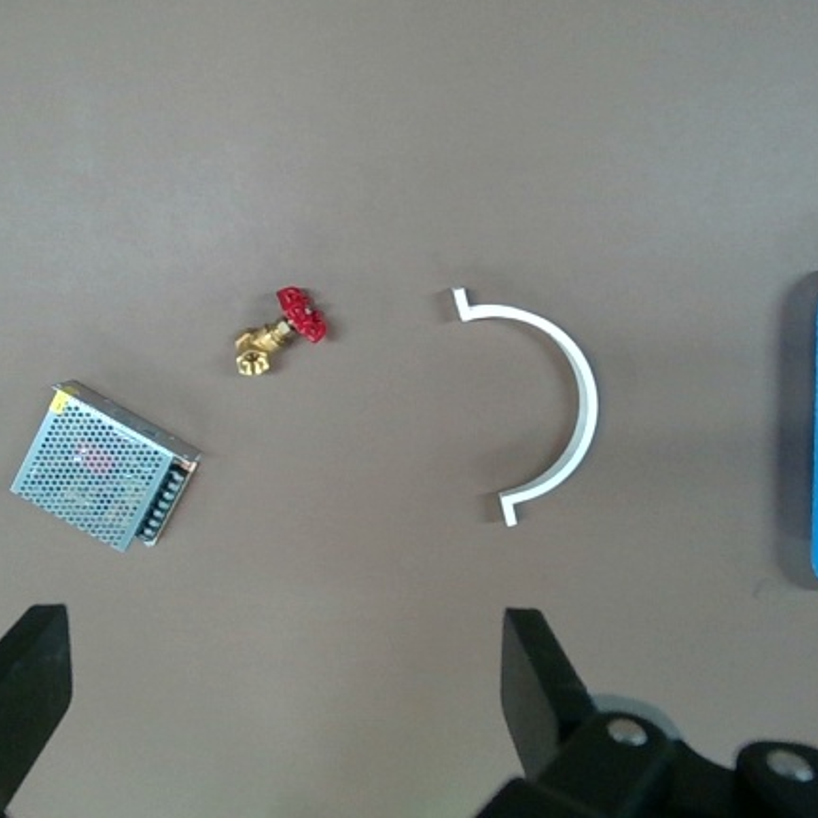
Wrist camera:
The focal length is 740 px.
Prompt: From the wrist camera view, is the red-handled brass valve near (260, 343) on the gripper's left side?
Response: Yes

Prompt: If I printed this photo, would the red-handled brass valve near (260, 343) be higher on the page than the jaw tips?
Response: Yes

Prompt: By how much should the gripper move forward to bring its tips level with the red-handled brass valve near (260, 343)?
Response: Approximately 0.427 m

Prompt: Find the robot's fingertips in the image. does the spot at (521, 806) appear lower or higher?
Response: Lower

